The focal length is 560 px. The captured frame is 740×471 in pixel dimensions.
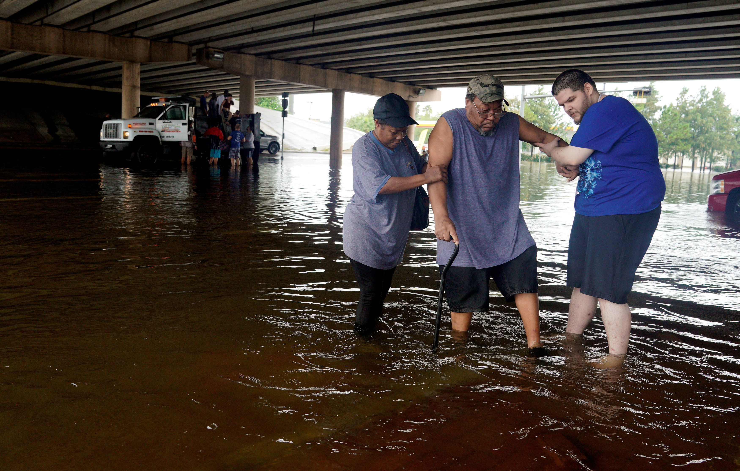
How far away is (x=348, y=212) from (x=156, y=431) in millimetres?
1694

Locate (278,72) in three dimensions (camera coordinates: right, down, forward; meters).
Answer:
(-4.44, -7.90, 26.97)

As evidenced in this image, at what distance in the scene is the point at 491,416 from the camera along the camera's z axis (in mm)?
2562

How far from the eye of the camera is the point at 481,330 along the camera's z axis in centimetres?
381

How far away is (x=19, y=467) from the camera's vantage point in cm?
200

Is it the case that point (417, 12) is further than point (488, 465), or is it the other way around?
point (417, 12)

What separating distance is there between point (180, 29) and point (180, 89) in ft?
84.9

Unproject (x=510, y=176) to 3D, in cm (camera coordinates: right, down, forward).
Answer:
(85, -36, 338)

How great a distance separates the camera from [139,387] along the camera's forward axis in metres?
2.68

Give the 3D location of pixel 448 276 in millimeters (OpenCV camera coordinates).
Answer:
(485, 254, 3457)

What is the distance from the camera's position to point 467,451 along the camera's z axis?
2254 millimetres

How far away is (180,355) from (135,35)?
78.9ft

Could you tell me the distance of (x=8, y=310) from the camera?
371 cm

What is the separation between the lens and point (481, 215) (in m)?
3.31

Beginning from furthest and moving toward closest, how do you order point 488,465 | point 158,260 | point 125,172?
point 125,172
point 158,260
point 488,465

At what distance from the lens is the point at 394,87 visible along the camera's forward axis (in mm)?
32031

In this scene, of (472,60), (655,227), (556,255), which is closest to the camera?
(655,227)

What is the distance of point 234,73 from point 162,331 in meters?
24.3

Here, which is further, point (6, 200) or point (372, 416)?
point (6, 200)

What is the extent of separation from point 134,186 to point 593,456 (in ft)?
37.1

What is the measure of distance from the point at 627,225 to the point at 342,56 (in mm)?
23204

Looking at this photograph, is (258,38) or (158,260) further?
(258,38)

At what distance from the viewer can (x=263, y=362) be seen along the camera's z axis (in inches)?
121
